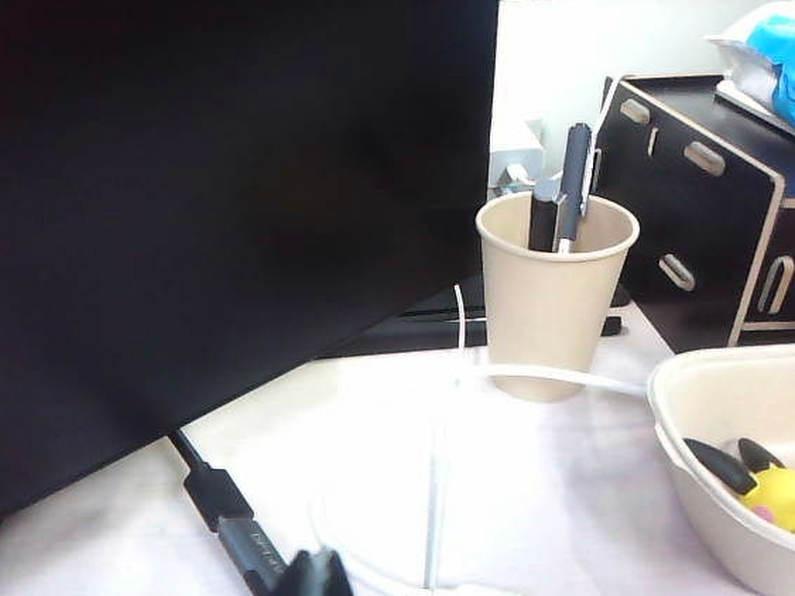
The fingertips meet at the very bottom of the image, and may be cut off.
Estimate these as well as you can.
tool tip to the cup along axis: 199mm
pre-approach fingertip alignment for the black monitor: 57mm to the left, then 14mm up
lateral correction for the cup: 84mm to the right
